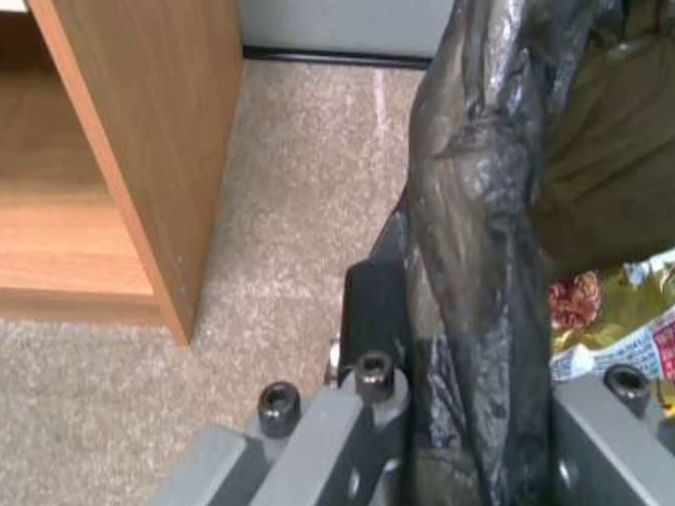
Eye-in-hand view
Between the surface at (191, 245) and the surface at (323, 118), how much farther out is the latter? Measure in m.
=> 0.137
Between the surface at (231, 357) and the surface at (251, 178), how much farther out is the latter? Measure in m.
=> 0.095
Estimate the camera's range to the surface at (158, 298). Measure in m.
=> 0.470
